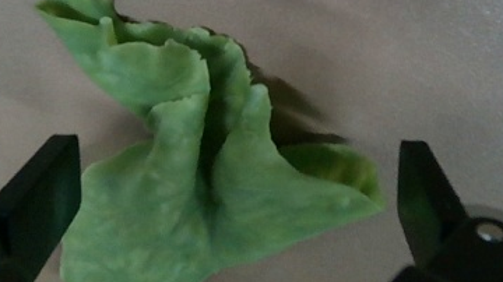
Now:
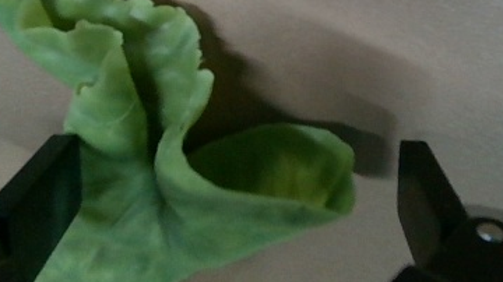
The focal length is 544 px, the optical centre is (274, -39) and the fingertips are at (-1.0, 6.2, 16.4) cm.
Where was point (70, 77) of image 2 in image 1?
[125, 96]
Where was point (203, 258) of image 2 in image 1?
[245, 251]
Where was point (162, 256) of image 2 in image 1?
[204, 253]
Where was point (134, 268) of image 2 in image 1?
[178, 266]
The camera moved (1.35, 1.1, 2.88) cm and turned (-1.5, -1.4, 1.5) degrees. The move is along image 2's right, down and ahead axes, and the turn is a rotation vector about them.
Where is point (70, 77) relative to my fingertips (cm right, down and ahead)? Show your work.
Match in image 1: (125, 96)
Lens distortion: small
With the camera's turn undone = (125, 96) rotated by (1.5, 1.4, -1.5) degrees = (143, 84)
Parallax in x = 143 - 70 = 73 px
Pixels from centre = 143 - 274 = -131 px
Depth = (focal length * move right - pixels from centre * move ahead) / parallax = (544 * 1.35 - (-131) * 2.88) / 73 = (734.4 - (-377.28)) / 73 = 1111.68 / 73 = 15.2 cm
Right of the camera = (x - centre x) * depth / focal length = (70 - 274) * 15.2 / 544 = -5.7 cm
Down from the camera = (y - centre y) * depth / focal length = (77 - (-39)) * 15.2 / 544 = 3.2 cm
Offset = (right, down, depth) - fingertips = (-5.7, 3.2, 15.2) - (-1.0, 6.2, 16.4) = (-4.7, -3.0, -1.2) cm
Between the fingers? no
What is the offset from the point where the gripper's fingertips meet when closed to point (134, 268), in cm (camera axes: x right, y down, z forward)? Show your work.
Match in image 1: (178, 266)
Lens distortion: small
With the camera's turn undone = (178, 266) rotated by (1.5, 1.4, -1.5) degrees = (201, 249)
Parallax in x = 201 - 134 = 67 px
Pixels from centre = 201 - 274 = -73 px
Depth = (focal length * move right - pixels from centre * move ahead) / parallax = (544 * 1.35 - (-73) * 2.88) / 67 = (734.4 - (-210.24)) / 67 = 944.64 / 67 = 14.1 cm
Right of the camera ≈ -3.7 cm
Down from the camera ≈ 8.1 cm
Offset = (right, down, depth) - fingertips = (-3.7, 8.1, 14.1) - (-1.0, 6.2, 16.4) = (-2.7, 1.9, -2.3) cm
Between the fingers? maybe
